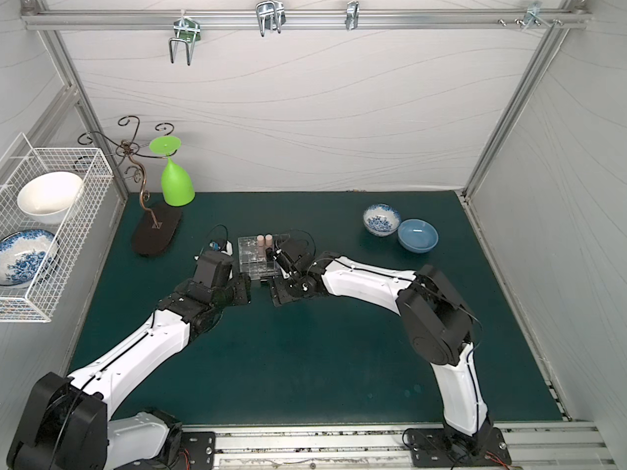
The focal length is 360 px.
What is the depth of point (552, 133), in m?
0.910
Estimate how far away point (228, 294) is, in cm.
72.8
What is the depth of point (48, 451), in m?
0.418
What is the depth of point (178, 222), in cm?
113.3
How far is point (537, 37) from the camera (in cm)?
89.9
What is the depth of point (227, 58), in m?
0.917
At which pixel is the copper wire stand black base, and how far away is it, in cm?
(155, 230), 111.4 cm
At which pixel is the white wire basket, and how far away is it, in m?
(5, 255), 0.643 m
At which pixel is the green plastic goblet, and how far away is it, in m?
(178, 190), 0.938 m
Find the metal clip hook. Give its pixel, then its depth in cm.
(352, 17), 80.2 cm
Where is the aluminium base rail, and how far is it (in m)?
(291, 453), 0.753 m
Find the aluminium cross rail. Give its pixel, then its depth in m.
(522, 15), 0.801 m
